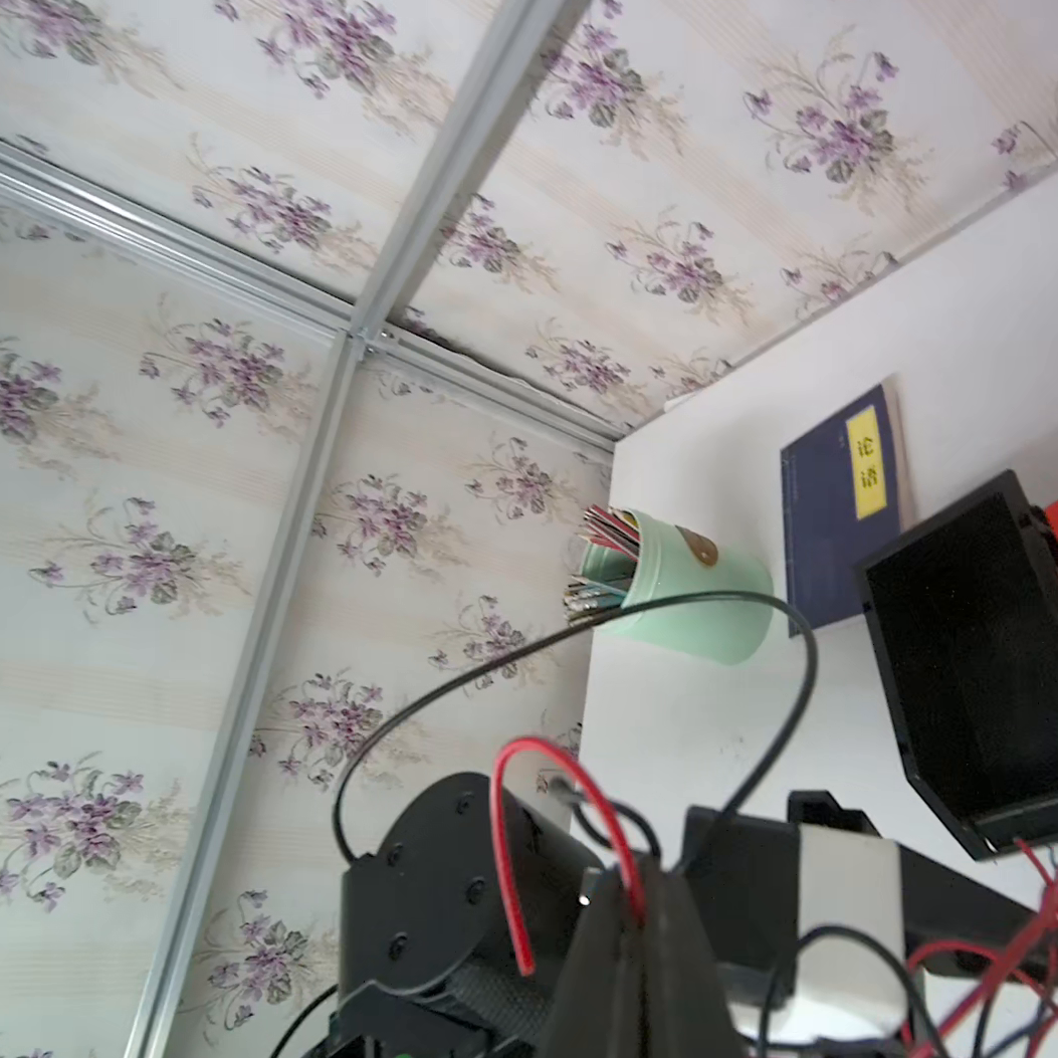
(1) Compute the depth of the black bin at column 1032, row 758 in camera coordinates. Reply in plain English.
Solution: The black bin at column 1032, row 758 is at a depth of 41.8 centimetres.
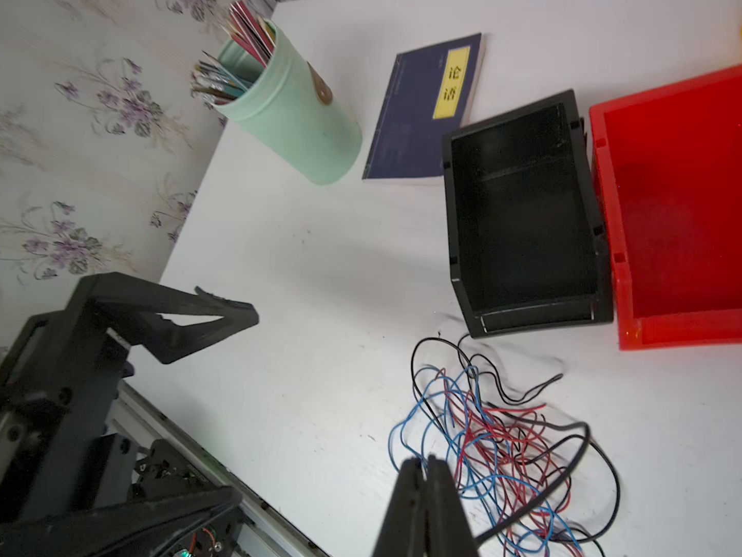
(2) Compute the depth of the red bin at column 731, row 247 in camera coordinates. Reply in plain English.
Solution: The red bin at column 731, row 247 is at a depth of 28.2 centimetres.
